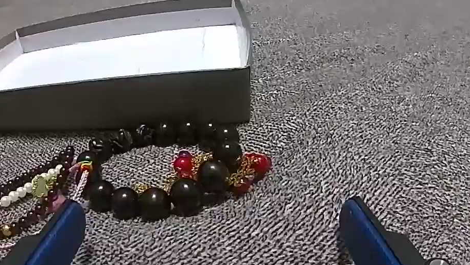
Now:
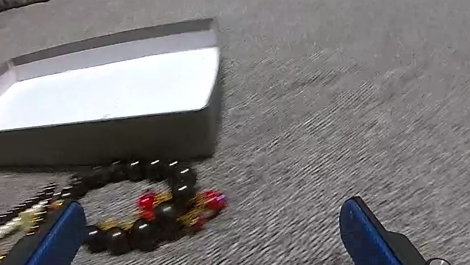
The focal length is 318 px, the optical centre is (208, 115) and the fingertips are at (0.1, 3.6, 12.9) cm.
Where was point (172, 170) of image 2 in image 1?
[210, 132]
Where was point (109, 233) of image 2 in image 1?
[146, 195]
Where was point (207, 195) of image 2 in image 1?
[250, 157]
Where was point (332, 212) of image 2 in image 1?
[382, 172]
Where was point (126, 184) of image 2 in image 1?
[154, 149]
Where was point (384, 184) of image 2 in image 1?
[425, 150]
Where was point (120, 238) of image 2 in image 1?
[158, 201]
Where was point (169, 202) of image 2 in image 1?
[214, 161]
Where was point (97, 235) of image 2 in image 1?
[129, 199]
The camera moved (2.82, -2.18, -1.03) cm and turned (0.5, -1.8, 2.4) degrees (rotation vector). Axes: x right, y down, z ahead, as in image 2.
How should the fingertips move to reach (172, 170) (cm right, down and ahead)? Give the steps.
Same point in image 1: (210, 132)
Lens distortion: small
Without the rotation = (210, 132) rotated by (-0.5, 1.8, -2.4) degrees = (221, 134)
Parallax in x = 221 - 172 = 49 px
Pixels from centre = 221 - 208 = 13 px
Depth = (focal length × move right - pixels from centre × move ahead) / parallax = (318 × 2.82 - 13 × (-1.03)) / 49 = (896.76 - (-13.39)) / 49 = 910.15 / 49 = 18.6 cm
Right of the camera = (x - centre x) × depth / focal length = (172 - 208) × 18.6 / 318 = -2.1 cm
Down from the camera = (y - centre y) × depth / focal length = (170 - 115) × 18.6 / 318 = 3.2 cm
Offset = (right, down, depth) - fingertips = (-2.1, 3.2, 18.6) - (0.1, 3.6, 12.9) = (-2.2, -0.4, 5.7) cm
Would closing now pinch that exact spot? no
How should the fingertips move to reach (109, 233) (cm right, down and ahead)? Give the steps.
Same point in image 1: (146, 195)
Lens distortion: too large to triangulate
Depth by eye ≈ 14.4 cm
Right of the camera ≈ -4.9 cm
Down from the camera ≈ 5.8 cm
Offset = (right, down, depth) - fingertips = (-4.9, 5.8, 14.4) - (0.1, 3.6, 12.9) = (-5.0, 2.2, 1.5) cm
Would closing now pinch that exact spot? no
